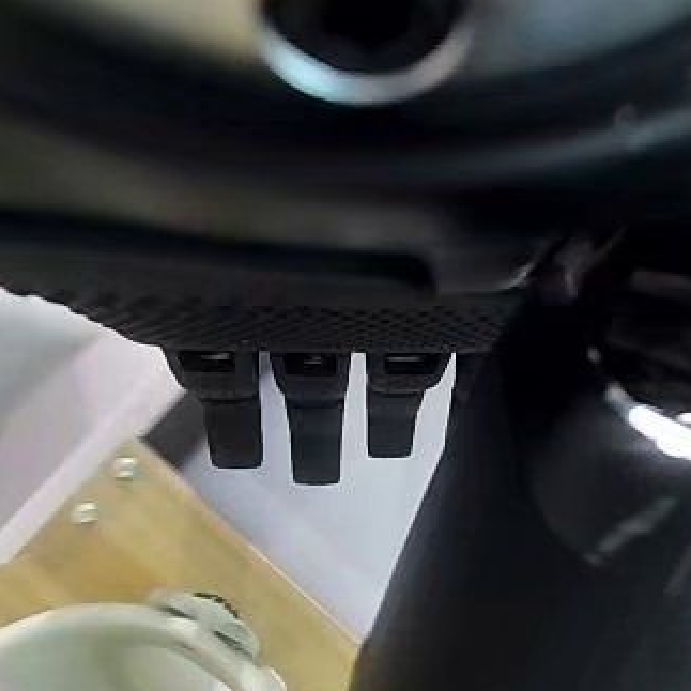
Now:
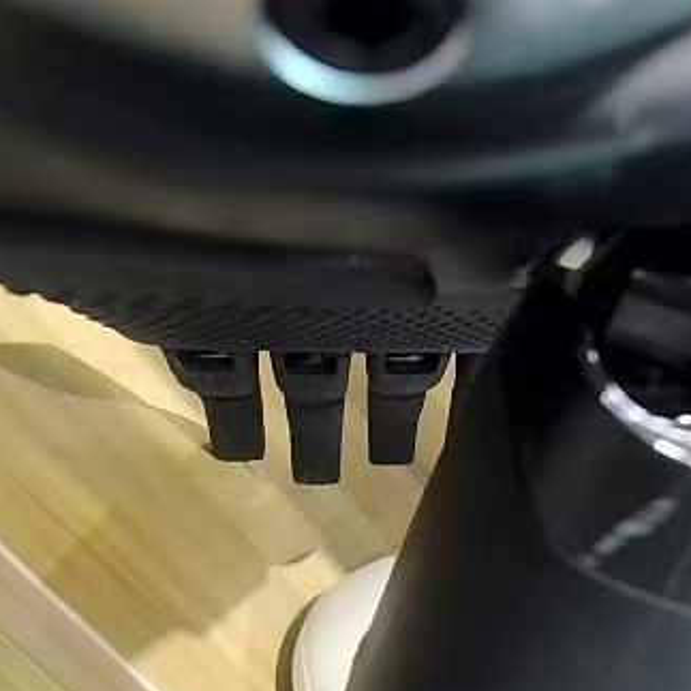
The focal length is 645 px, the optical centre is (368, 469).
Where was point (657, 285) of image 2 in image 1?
on the gripper
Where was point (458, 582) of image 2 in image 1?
on the gripper
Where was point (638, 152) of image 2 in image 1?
on the gripper
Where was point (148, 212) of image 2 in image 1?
on the gripper
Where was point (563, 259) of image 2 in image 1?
on the gripper
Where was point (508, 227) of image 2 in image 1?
on the gripper
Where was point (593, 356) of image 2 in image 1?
on the gripper
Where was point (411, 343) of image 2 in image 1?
on the gripper
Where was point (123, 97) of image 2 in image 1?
on the gripper
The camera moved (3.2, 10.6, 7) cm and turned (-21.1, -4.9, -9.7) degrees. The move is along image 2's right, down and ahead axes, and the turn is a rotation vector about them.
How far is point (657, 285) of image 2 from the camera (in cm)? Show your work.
Match in image 1: it moves with the camera, so can't triangulate
Depth ≈ 4.9 cm
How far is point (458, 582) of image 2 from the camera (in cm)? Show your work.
Match in image 1: it moves with the camera, so can't triangulate
Depth ≈ 5.6 cm
